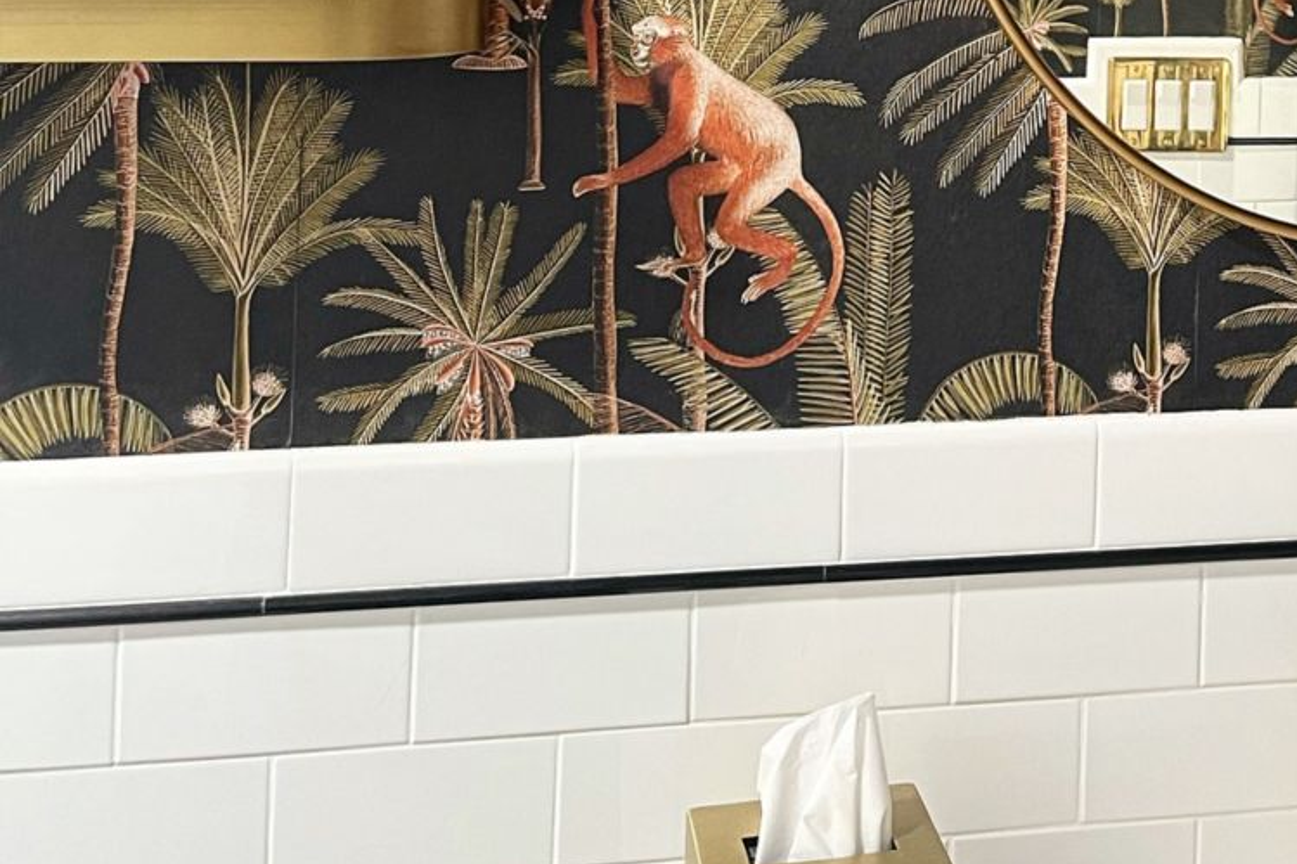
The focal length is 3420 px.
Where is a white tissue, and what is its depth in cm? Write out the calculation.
Pixel: (825, 786)
Opposite edges: (800, 859), (863, 693)
Apparent size = √((863 - 800)² + (859 - 693)²) = 178 px
True size ≈ 8.9 cm
Distance = focal length × true size / apparent size = 3420 × 8.9 / 178 = 171.0 cm
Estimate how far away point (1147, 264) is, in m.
1.84
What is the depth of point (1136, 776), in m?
1.87
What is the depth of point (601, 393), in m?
1.79
